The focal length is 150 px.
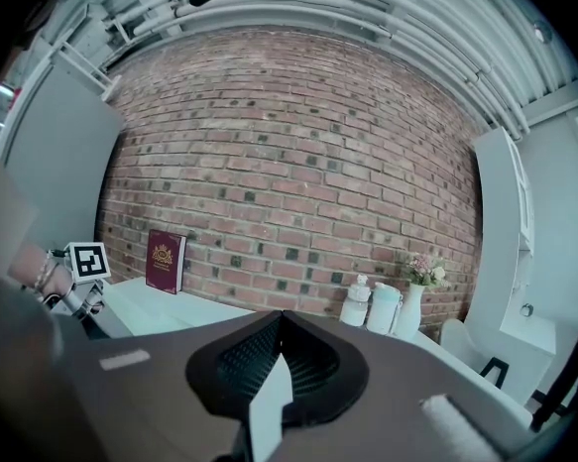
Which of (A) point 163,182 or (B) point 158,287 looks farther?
(A) point 163,182

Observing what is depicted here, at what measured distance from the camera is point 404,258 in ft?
1.752

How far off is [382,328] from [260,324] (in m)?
0.501

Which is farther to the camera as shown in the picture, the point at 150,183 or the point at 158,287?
the point at 150,183

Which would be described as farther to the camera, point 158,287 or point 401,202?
point 401,202

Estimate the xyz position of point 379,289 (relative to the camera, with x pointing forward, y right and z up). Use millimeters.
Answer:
(403, 279, -179)

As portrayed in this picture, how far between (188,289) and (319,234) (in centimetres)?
54.0

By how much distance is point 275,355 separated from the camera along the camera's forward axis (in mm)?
90

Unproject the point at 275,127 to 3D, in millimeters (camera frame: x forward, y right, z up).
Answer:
(522, -51, 407)

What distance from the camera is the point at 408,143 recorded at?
1.812ft

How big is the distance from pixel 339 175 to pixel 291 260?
35.5cm

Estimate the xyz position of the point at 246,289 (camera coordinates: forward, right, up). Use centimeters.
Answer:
(49.9, -15.2, -21.1)

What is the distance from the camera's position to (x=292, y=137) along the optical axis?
525mm

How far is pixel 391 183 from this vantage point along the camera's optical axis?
0.540m

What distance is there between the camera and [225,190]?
50.7 centimetres

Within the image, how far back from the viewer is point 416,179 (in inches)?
21.58

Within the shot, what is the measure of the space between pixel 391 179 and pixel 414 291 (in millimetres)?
438

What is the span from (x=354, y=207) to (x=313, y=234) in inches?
7.27

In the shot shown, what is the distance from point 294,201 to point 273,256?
0.205m

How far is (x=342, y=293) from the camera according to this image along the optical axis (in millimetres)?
515

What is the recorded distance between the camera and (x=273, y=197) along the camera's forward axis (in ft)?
1.691
